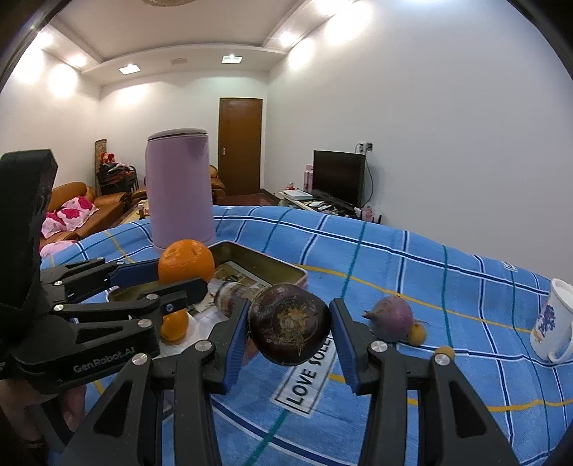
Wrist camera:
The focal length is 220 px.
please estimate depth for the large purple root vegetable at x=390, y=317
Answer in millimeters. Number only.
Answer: 197
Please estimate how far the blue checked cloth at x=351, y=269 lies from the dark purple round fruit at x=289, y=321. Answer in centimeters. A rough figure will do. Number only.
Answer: 24
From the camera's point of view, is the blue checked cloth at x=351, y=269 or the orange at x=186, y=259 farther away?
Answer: blue checked cloth
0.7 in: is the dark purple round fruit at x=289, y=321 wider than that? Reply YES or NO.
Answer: YES
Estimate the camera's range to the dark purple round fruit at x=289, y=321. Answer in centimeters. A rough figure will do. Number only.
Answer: 10
